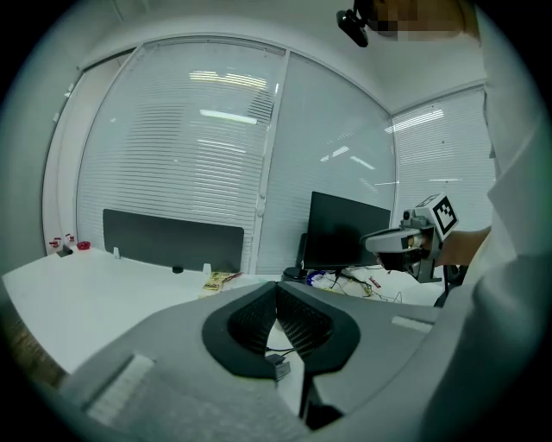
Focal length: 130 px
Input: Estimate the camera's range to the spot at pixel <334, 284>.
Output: ~0.62m
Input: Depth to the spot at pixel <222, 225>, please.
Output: ~0.58m
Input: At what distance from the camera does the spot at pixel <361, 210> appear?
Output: ~0.65m
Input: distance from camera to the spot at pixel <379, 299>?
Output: ~0.49m
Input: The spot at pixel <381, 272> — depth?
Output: ~0.81m
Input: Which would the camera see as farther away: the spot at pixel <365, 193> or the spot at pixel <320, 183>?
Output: The spot at pixel <365, 193>
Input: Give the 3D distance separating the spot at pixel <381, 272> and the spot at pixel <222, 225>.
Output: ~1.18m
